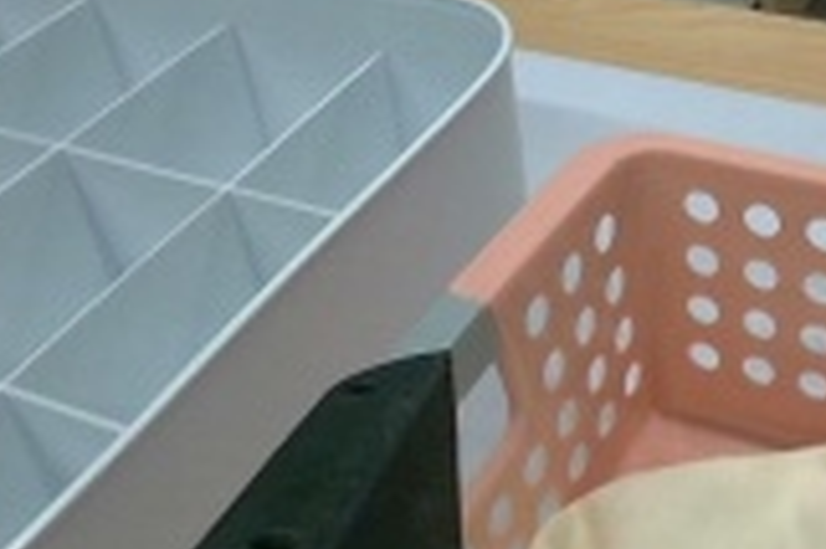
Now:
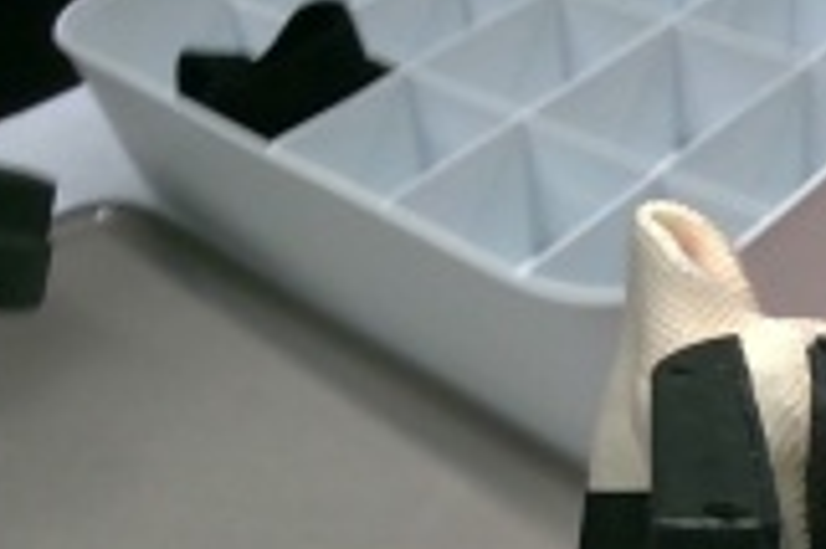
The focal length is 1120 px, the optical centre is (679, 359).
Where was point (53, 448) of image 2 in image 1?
out of view
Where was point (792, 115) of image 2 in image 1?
[222, 254]
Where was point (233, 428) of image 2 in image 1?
out of view
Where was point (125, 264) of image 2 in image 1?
out of view
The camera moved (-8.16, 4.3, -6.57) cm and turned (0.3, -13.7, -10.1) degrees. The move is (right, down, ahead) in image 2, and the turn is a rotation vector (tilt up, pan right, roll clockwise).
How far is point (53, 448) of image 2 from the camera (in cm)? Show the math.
Same point in image 1: out of view, so can't triangulate
Depth by eye ≈ 35.6 cm
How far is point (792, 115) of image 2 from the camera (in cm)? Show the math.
Same point in image 1: (222, 254)
Lens distortion: small
With the camera's turn undone = (222, 254) rotated by (-0.3, 13.7, 10.1) degrees = (533, 215)
Shift in x = 533 - 792 = -259 px
Pixels from centre = 533 - 679 = -146 px
Depth = (focal length · move right - pixels from centre · move ahead) / shift = (1120 · (-8.16) - (-146) · (-6.57)) / (-259) = (-9139.2 - 959.22) / (-259) = -10098.42 / (-259) = 39.0 cm
